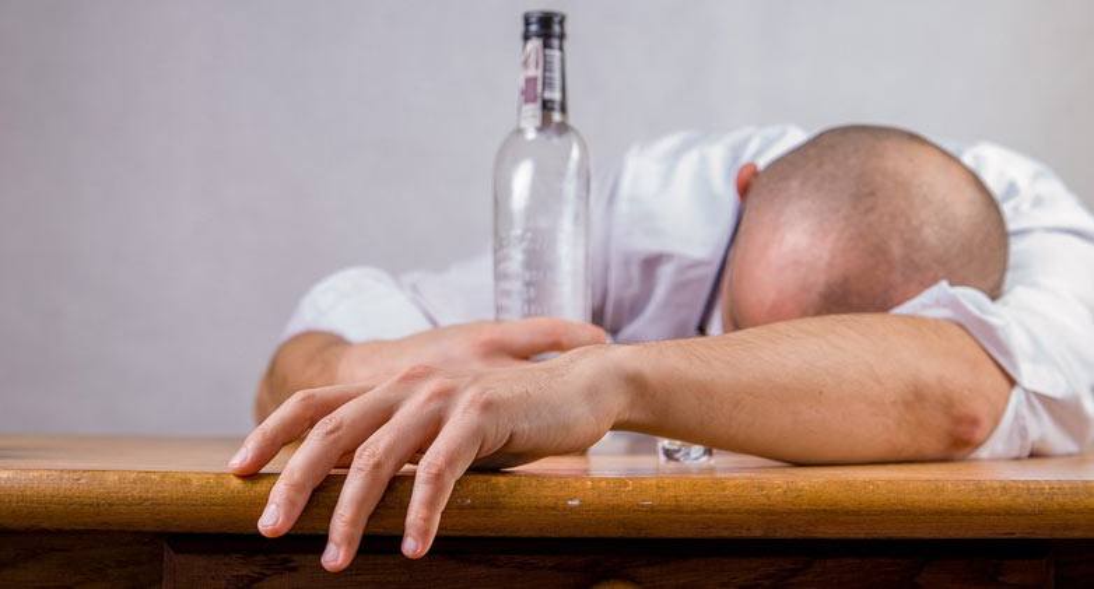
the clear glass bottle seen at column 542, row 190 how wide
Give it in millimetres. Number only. 70
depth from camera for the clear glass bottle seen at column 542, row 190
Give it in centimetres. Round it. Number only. 163
